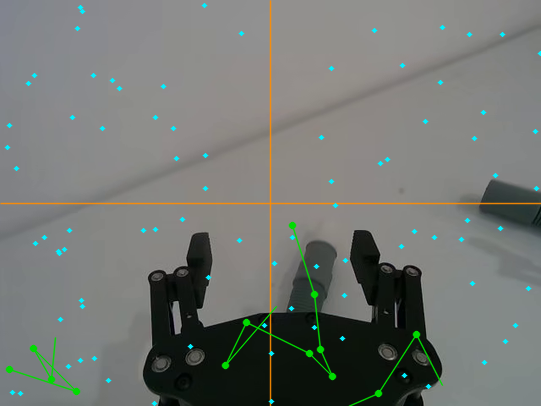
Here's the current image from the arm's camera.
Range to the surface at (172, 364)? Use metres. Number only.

0.103

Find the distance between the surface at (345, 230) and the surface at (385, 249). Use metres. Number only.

0.039

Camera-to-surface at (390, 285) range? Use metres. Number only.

0.140

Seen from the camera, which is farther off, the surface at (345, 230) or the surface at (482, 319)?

surface at (345, 230)

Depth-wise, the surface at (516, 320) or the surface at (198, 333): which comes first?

surface at (198, 333)

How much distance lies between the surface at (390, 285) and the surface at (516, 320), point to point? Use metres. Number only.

0.160

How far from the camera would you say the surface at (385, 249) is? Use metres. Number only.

0.283

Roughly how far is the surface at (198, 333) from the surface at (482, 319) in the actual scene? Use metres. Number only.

0.215

